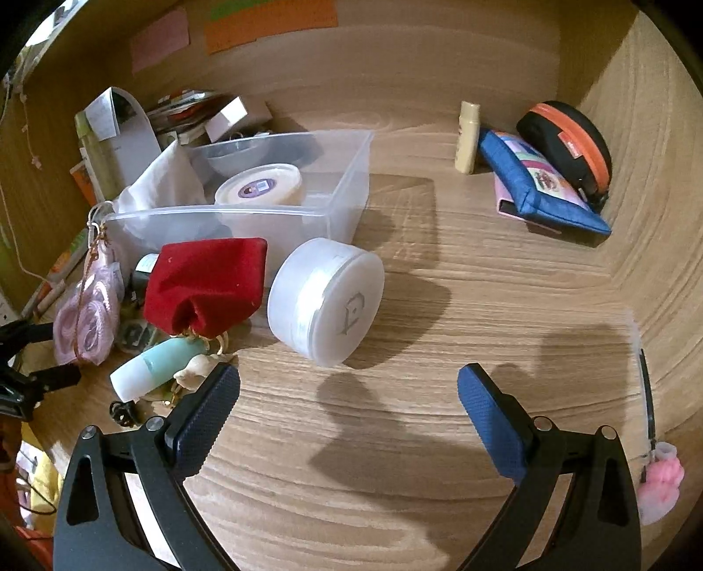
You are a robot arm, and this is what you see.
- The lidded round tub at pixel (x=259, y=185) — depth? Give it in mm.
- Roughly 182 mm.
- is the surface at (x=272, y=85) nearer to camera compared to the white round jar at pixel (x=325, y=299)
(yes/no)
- no
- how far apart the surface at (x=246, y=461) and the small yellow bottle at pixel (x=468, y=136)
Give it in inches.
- Best guess: 15 in.
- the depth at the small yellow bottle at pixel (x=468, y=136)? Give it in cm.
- 28 cm.
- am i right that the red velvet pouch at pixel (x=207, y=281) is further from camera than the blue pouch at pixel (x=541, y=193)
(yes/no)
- no
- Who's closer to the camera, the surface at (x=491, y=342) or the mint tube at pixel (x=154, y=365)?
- It's the mint tube at pixel (x=154, y=365).
